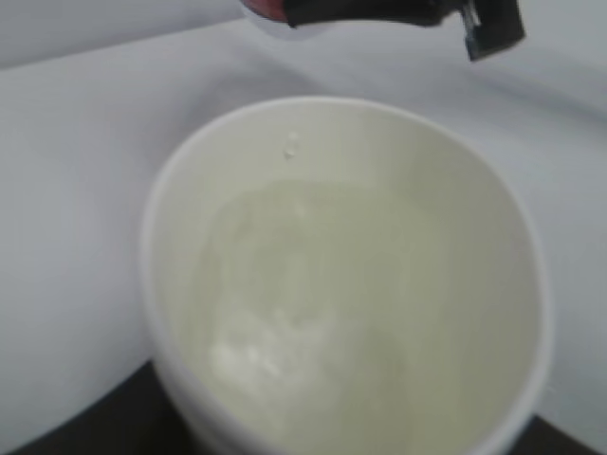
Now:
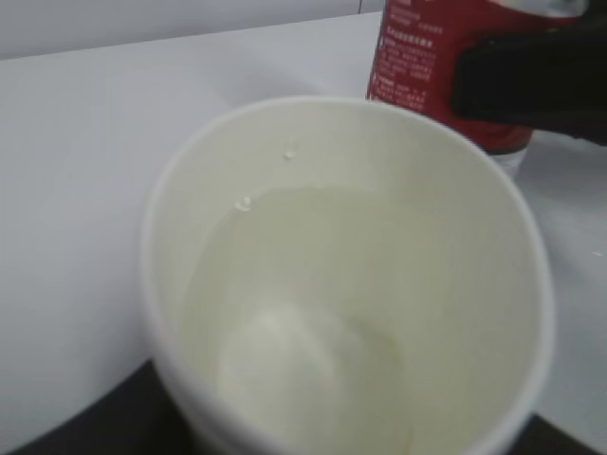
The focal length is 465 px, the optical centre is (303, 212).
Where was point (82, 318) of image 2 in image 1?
[12, 361]
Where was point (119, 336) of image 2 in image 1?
[48, 375]
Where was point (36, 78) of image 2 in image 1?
out of view
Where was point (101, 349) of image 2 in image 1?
[32, 390]
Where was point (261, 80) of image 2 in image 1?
[189, 83]
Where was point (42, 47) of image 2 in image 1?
out of view
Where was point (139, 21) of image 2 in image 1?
[59, 27]
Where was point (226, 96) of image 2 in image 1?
[153, 105]
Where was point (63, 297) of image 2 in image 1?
out of view
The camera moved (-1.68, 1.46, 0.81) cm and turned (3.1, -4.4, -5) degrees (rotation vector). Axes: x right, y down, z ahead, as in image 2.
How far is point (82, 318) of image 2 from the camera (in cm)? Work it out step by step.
In image 1: (12, 361)
Lens distortion: small
Without the rotation = (12, 361) rotated by (-3.1, 4.4, 5) degrees = (43, 358)
Parallax in y = 358 - 318 = 40 px
Pixels from centre = 358 - 212 = 146 px
Depth = (focal length * move down - pixels from centre * move ahead) / parallax = (465 * 1.46 - 146 * 0.81) / 40 = (678.9 - 118.26) / 40 = 560.64 / 40 = 14.0 cm
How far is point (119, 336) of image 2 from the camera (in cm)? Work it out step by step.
In image 1: (48, 375)
Lens distortion: small
Without the rotation = (48, 375) rotated by (-3.1, 4.4, 5) degrees = (75, 376)
Parallax in x = 75 - 119 = -44 px
Pixels from centre = 75 - 303 = -228 px
Depth = (focal length * move right - pixels from centre * move ahead) / parallax = (465 * (-1.68) - (-228) * 0.81) / (-44) = (-781.2 - (-184.68)) / (-44) = -596.52 / (-44) = 13.6 cm
